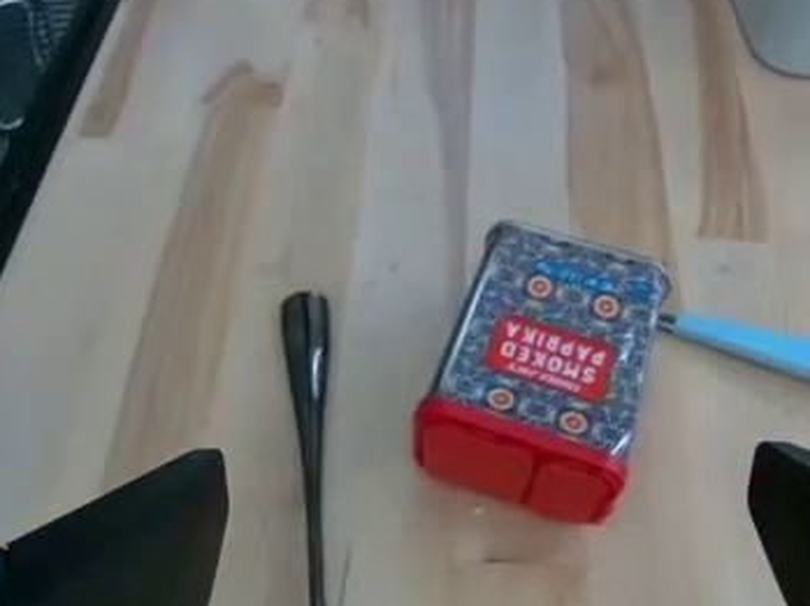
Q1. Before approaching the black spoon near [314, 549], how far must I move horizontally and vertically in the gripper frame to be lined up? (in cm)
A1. left by 5.0 centimetres, then down by 8.9 centimetres

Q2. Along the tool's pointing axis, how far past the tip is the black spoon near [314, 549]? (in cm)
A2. 11.3 centimetres

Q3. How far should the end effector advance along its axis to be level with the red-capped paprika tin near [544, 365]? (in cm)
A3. 12.3 centimetres

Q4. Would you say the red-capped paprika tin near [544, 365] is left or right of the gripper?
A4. right

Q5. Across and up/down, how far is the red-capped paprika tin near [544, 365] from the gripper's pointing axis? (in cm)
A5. right by 2.3 centimetres, then down by 2.9 centimetres

